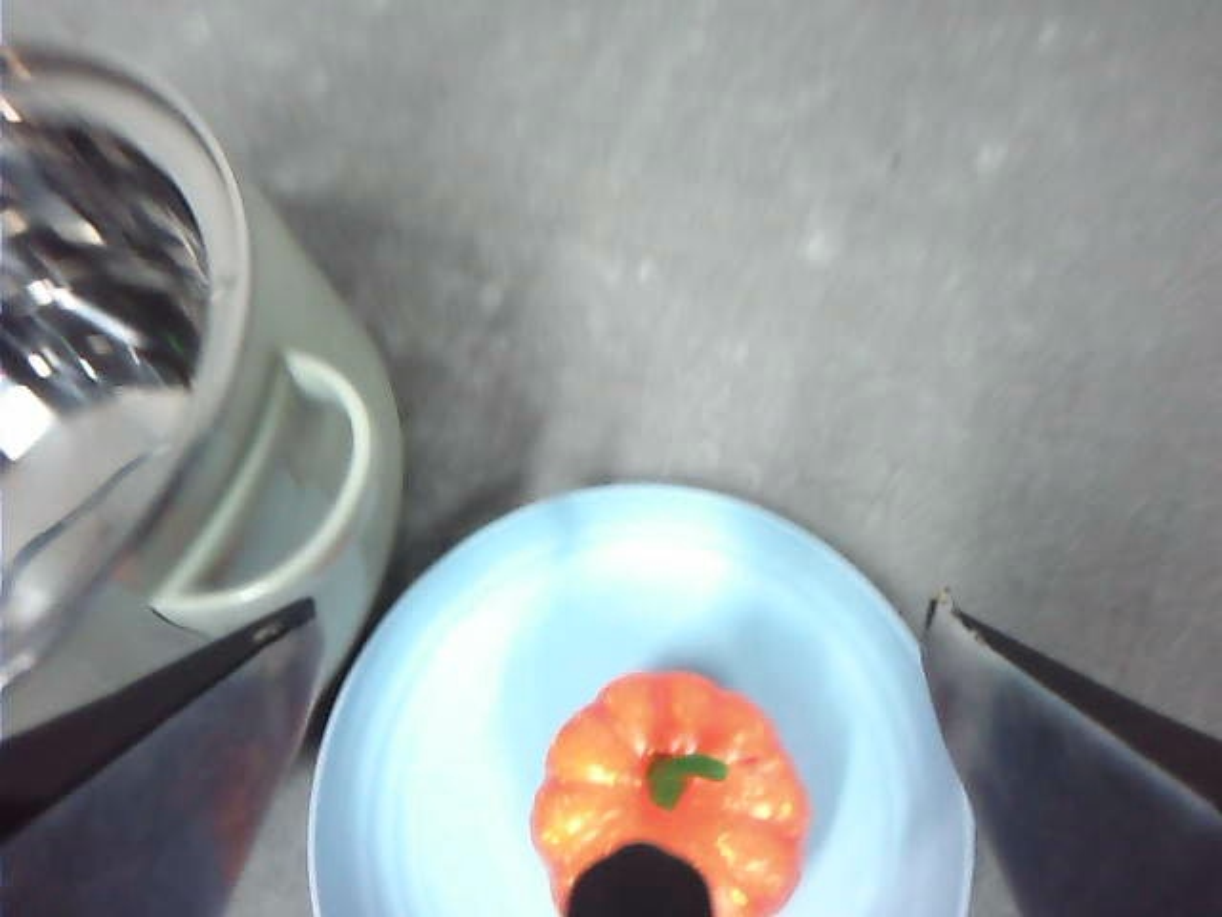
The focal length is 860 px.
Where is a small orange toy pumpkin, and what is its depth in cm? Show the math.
Location: (673, 763)
Edges: (542, 788), (807, 798)
Apparent span = √((807 - 542)² + (798 - 788)²) = 265 px
Real span ≈ 7.1 cm
Depth = focal length × real span / apparent span = 860 × 7.1 / 265 = 23.0 cm
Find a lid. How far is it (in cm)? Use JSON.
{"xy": [121, 209], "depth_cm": 28.5}
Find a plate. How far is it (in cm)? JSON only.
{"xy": [587, 587], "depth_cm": 30.9}
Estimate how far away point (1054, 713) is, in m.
0.10
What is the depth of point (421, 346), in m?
0.36
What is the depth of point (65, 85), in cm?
25.8
